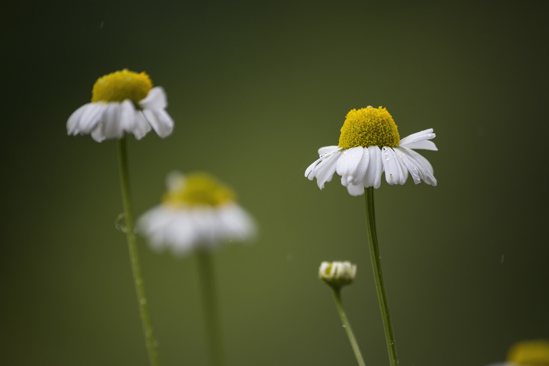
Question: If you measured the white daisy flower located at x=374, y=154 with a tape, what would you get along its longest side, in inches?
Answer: about 0.8 inches

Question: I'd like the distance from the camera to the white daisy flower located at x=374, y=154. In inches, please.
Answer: about 4.2 inches

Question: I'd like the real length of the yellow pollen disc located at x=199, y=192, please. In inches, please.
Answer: about 0.4 inches

